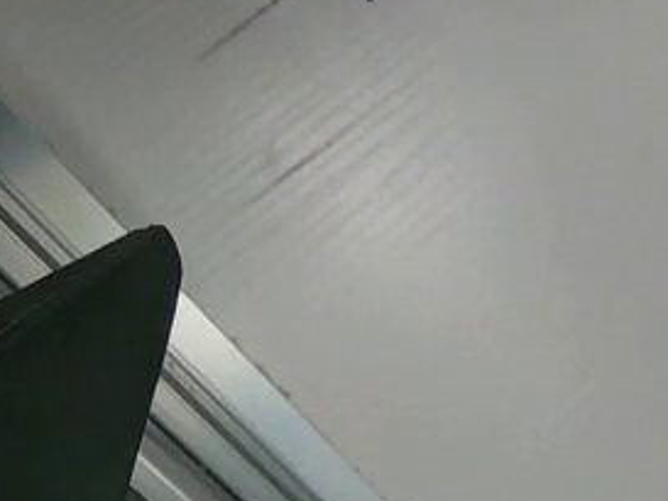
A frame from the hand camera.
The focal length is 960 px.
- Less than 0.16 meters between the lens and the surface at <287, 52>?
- No
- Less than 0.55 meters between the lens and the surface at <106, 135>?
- Yes
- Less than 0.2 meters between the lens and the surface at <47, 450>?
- Yes
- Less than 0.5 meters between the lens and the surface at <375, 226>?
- Yes
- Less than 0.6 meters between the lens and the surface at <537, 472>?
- Yes
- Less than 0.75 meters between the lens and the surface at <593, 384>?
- Yes
